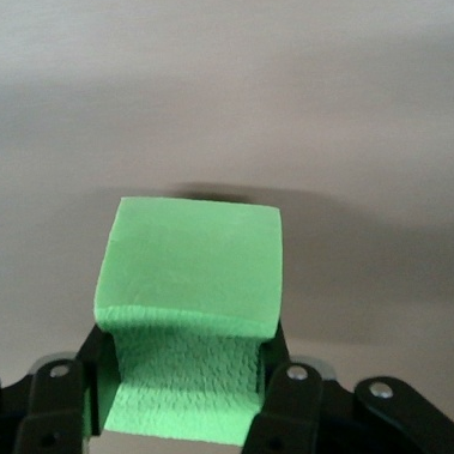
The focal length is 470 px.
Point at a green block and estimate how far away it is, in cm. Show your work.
Pixel: (189, 286)
Edge pixels: (95, 309), (276, 327)
Apparent size = sqrt((276 - 95)**2 + (327 - 309)**2) = 182 px
True size ~ 5.1 cm
Depth = focal length * true size / apparent size = 470 * 5.1 / 182 = 13.2 cm
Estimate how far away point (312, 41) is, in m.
0.18
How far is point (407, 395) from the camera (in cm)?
10.6
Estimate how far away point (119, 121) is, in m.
0.20
